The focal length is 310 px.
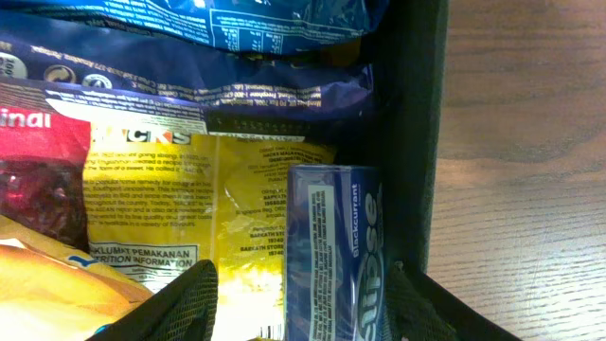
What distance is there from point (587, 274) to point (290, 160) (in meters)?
0.226

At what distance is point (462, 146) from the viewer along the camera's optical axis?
0.174m

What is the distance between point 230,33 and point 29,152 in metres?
0.079

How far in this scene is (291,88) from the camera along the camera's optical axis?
0.314ft

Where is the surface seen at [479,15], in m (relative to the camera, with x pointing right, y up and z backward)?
(0.097, 0.083, -0.165)

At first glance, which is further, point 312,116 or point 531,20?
point 531,20

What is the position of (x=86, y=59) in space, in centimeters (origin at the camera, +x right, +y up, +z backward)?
(-6.0, 3.1, -8.5)

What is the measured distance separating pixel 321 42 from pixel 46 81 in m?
0.078

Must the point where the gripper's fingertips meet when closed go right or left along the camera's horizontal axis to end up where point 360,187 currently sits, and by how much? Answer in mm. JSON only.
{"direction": "right", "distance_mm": 17}

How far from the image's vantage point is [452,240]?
0.181 m

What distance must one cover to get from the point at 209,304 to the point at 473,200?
0.159m

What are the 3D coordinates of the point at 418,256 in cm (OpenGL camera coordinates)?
(3.4, -2.5, -8.7)

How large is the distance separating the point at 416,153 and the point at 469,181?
111 mm

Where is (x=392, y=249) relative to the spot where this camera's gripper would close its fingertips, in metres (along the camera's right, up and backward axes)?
(0.030, 0.009, -0.006)

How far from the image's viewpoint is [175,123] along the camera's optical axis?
0.290ft

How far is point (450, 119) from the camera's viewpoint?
0.170 m

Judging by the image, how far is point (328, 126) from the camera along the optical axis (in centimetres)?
9.7

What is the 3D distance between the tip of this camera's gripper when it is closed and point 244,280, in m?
0.021

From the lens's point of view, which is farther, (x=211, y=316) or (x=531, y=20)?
(x=531, y=20)

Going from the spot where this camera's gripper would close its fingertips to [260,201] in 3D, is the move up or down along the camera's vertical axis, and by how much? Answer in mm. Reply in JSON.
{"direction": "up", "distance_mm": 24}

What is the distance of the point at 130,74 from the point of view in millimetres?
88

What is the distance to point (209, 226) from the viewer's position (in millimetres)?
104

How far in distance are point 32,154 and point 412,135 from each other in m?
0.125

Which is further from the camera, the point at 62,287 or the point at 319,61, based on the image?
the point at 319,61

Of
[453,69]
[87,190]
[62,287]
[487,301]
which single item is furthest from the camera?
[487,301]

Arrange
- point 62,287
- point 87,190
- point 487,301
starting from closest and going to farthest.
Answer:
1. point 62,287
2. point 87,190
3. point 487,301

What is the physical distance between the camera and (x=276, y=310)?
10.9 centimetres
